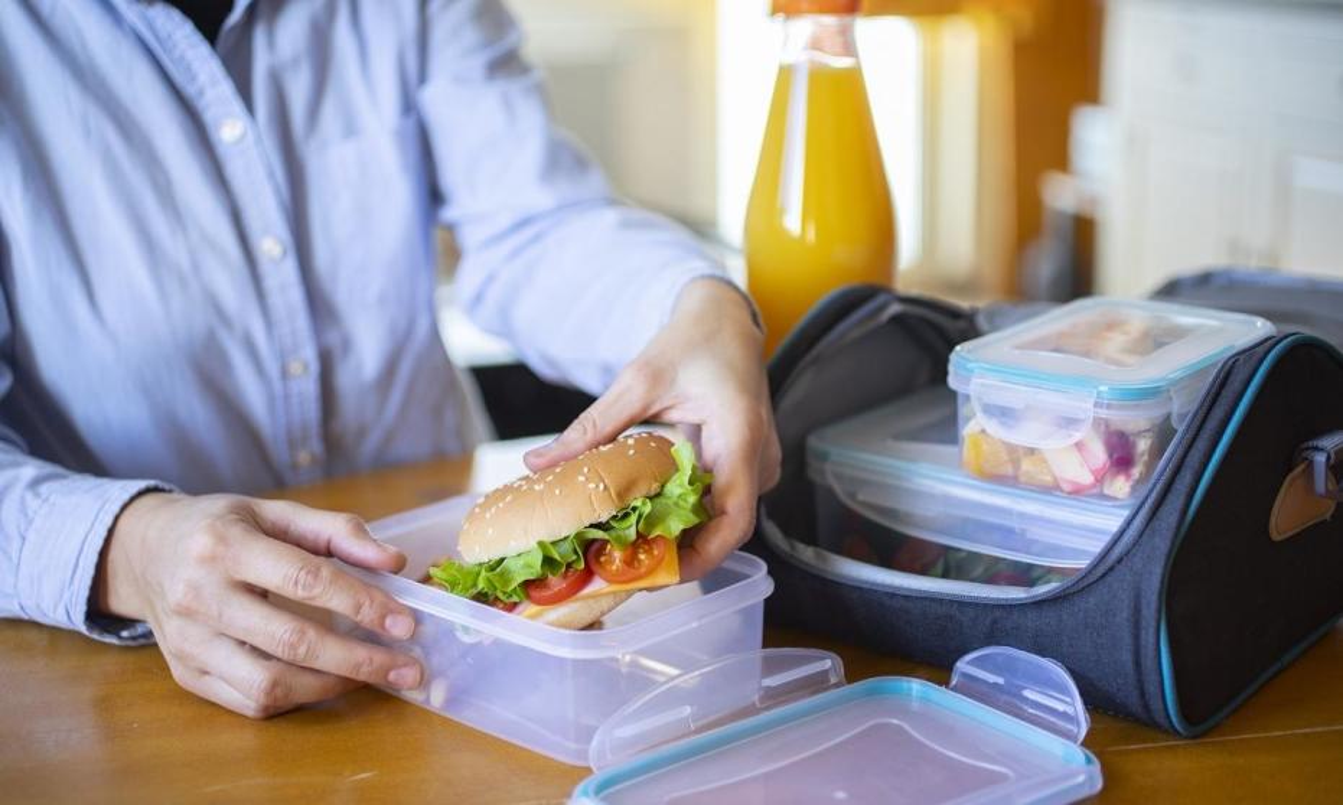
how far the sesame seed bun at (567, 496) from the sandwich at (582, 531)
Approximately 1.6 centimetres
What's the distance to the clear plastic container at (548, 658) from the camera position?
Approximately 102.9 centimetres
From this vantage point, how far off is the sesame seed bun at (567, 496)?
Approximately 106.5 centimetres
the depth at the sandwich at (582, 531)?
Approximately 106.2 centimetres
